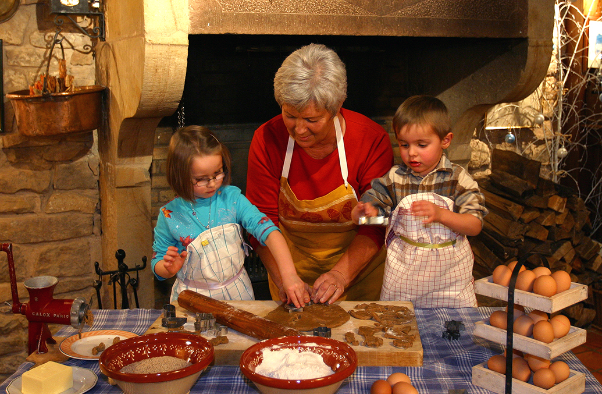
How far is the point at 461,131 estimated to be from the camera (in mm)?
3410

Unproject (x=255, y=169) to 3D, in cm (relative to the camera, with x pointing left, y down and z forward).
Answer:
(18, -11, 225)

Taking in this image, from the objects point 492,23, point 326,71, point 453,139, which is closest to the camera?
point 326,71

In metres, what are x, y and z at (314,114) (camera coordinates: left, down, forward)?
(-0.05, -0.28, 1.94)

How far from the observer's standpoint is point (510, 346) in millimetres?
1316

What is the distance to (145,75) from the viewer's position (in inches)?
86.1

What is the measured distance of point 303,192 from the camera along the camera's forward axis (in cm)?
224

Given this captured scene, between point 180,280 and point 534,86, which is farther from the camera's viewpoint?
point 534,86

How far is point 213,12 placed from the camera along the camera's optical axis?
7.32 feet

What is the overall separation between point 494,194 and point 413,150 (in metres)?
1.94

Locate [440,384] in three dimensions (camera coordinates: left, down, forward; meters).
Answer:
(-0.33, 0.44, 1.38)

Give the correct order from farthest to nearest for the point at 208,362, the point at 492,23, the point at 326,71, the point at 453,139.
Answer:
the point at 453,139
the point at 492,23
the point at 326,71
the point at 208,362

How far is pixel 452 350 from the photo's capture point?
1546 mm

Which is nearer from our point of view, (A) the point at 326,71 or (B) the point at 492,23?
(A) the point at 326,71

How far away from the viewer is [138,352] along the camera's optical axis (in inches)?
56.1

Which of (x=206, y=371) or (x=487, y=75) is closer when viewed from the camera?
(x=206, y=371)

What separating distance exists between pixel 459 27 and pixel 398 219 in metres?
1.15

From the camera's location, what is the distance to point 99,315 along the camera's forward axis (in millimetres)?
1819

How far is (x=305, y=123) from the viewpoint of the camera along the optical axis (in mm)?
1969

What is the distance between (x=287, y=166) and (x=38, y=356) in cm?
111

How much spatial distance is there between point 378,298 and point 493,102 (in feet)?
4.70

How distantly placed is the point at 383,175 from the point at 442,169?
281mm

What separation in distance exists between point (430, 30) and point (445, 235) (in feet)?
3.59
